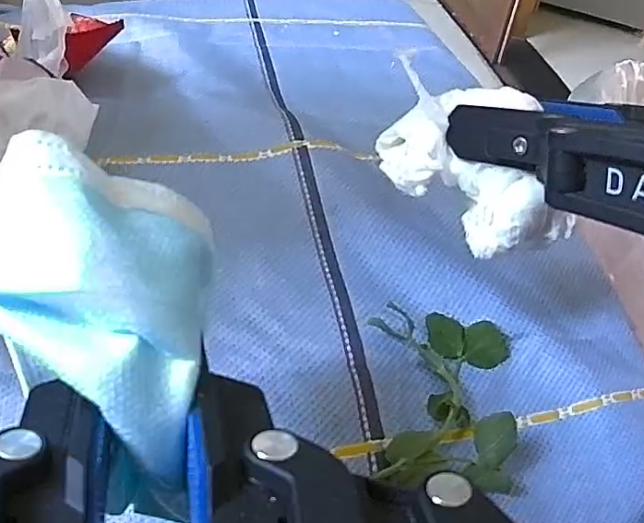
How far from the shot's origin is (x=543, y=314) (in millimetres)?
249

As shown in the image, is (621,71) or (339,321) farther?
(621,71)

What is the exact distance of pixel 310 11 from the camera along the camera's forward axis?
1.353 feet

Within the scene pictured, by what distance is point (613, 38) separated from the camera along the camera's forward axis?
1.858 meters

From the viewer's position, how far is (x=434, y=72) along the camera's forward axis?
1.233 ft

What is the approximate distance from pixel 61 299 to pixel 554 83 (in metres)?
1.571

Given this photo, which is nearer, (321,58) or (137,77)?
(137,77)

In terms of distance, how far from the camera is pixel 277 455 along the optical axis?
3.09 inches

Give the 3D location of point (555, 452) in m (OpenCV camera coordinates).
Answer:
(0.099, 0.076, 0.207)

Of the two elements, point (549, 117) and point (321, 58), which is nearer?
point (549, 117)

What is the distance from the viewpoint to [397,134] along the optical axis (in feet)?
0.699

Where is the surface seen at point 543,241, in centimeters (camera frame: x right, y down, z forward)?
(8.2, -0.5, 19.7)

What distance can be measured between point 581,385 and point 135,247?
206 mm

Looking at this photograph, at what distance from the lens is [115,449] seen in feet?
0.285

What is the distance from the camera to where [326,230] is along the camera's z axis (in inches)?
10.33

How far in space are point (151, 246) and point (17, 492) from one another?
0.051 meters

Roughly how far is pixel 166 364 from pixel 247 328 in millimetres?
131
